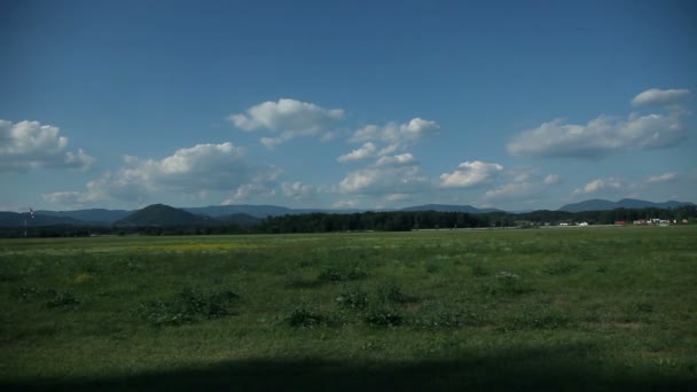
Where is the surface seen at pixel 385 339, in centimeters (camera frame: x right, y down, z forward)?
(81, 312, 1039)

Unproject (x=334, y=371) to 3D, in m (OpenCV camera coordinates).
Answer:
(-0.24, 2.98, 8.12)

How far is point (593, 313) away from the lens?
12742 mm

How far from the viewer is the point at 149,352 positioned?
9.80 metres

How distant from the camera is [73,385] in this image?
7637 mm

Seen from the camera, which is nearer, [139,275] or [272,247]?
[139,275]

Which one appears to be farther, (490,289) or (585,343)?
(490,289)

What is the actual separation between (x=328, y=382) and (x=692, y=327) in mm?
8917

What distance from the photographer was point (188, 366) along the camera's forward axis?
8.67 m

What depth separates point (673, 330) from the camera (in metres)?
10.8

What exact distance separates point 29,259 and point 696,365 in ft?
127

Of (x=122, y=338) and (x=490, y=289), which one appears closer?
(x=122, y=338)

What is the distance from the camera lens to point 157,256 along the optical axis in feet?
116

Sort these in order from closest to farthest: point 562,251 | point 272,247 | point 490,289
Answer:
1. point 490,289
2. point 562,251
3. point 272,247

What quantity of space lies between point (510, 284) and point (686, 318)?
5842 millimetres

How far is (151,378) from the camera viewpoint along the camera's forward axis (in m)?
7.90

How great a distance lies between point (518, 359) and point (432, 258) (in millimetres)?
22503

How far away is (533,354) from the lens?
902 cm

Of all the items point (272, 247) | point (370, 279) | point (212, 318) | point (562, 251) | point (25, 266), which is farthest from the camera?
point (272, 247)

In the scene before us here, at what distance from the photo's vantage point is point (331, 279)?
20.7 meters

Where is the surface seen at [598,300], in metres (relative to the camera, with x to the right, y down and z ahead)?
(7.61, 3.19, 14.56)

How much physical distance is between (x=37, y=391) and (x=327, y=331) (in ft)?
18.8

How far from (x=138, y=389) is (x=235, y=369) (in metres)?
1.60
